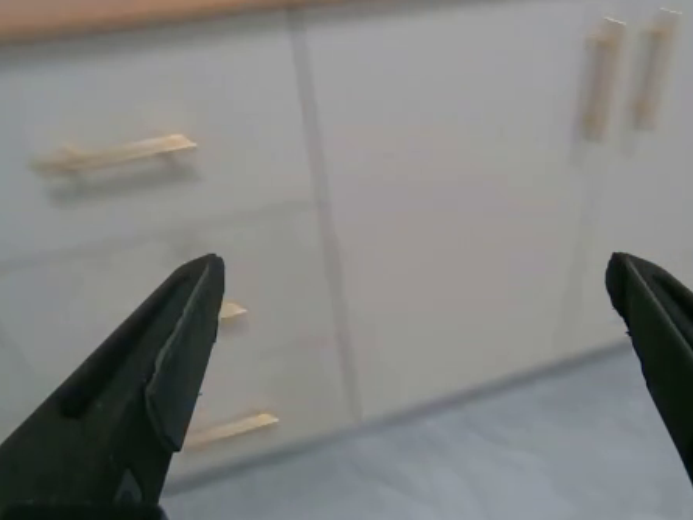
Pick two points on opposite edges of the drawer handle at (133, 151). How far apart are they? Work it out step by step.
Physical size ~ 15.9 cm
Edge pixels: (32, 166), (193, 143)
Size in pixels = sqrt((193 - 32)**2 + (166 - 143)**2) = 163 px
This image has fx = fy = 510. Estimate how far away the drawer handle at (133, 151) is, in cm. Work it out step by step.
Distance = focal length * physical size / size in pixels = 510 * 15.9 / 163 = 49.7 cm
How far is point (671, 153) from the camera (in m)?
0.794
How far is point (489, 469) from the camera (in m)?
0.944
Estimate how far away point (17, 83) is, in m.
0.464
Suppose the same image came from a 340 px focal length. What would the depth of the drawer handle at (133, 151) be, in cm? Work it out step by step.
Distance = focal length * physical size / size in pixels = 340 * 15.9 / 163 = 33.2 cm
